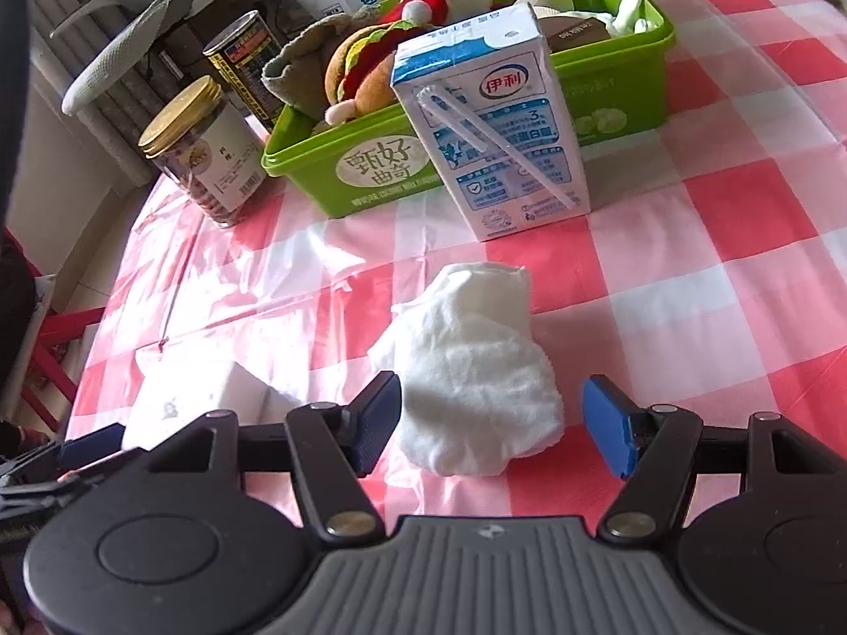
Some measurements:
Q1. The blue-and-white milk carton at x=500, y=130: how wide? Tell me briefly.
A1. Close to 0.065 m.

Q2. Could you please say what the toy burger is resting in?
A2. The toy burger is in the green plastic bin.

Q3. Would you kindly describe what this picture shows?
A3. A dark gripper with blue-tipped fingers is positioned over a crumpled white cloth on a checked table covering, with a carton, a jar and a filled green bin further back.

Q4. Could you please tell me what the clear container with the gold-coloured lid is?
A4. A jar

